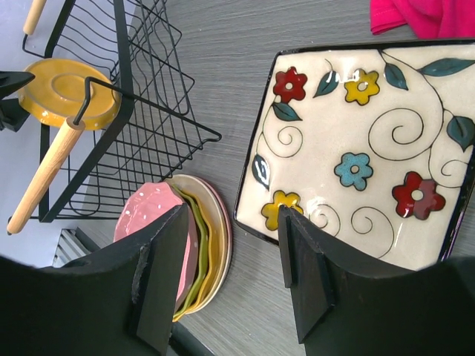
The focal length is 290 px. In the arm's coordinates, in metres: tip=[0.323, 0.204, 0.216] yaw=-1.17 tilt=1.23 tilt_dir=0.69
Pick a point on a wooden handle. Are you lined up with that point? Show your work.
Wooden handle: at (70, 133)
Where the gripper would land, going straight down: (344, 230)
Offset right in the picture ~ -0.193 m
Offset up in the picture ~ 0.090 m
Picture right, in the arm's axes = (cos(yaw), sin(yaw)) = (cos(-1.17), sin(-1.17)) = (0.390, -0.921)
Picture up, in the arm's axes = (-sin(yaw), cos(yaw)) = (0.921, 0.390)
Move = offset right * picture right + offset up * picture up = -0.193 * (0.390, -0.921) + 0.090 * (0.921, 0.390) = (0.008, 0.213) m
Target = tip + move = (0.323, 0.204) + (0.008, 0.213) = (0.331, 0.417) m
Length of the move = sqrt(0.008**2 + 0.213**2) = 0.213 m
Lined up (within 0.02 m)? 0.213 >= 0.02, so no
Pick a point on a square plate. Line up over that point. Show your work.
Square plate: at (364, 139)
Where the gripper would land, going straight down: (344, 230)
Offset right in the picture ~ 0.027 m
Offset up in the picture ~ 0.083 m
Picture right, in the arm's axes = (cos(yaw), sin(yaw)) = (cos(-1.17), sin(-1.17)) = (0.390, -0.921)
Picture up, in the arm's axes = (-sin(yaw), cos(yaw)) = (0.921, 0.390)
Move = offset right * picture right + offset up * picture up = 0.027 * (0.390, -0.921) + 0.083 * (0.921, 0.390) = (0.087, 0.008) m
Target = tip + move = (0.323, 0.204) + (0.087, 0.008) = (0.410, 0.212) m
Length of the move = sqrt(0.087**2 + 0.008**2) = 0.087 m
Lined up before moving (within 0.02 m)? 0.087 >= 0.02, so no
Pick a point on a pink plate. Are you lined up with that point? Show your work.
Pink plate: at (156, 198)
Where the gripper would land, going straight down: (344, 230)
Offset right in the picture ~ -0.260 m
Offset up in the picture ~ 0.056 m
Picture right, in the arm's axes = (cos(yaw), sin(yaw)) = (cos(-1.17), sin(-1.17)) = (0.390, -0.921)
Picture up, in the arm's axes = (-sin(yaw), cos(yaw)) = (0.921, 0.390)
Move = offset right * picture right + offset up * picture up = -0.260 * (0.390, -0.921) + 0.056 * (0.921, 0.390) = (-0.050, 0.261) m
Target = tip + move = (0.323, 0.204) + (-0.050, 0.261) = (0.273, 0.465) m
Length of the move = sqrt((-0.050)**2 + 0.261**2) = 0.266 m
Lined up (within 0.02 m)? 0.266 >= 0.02, so no
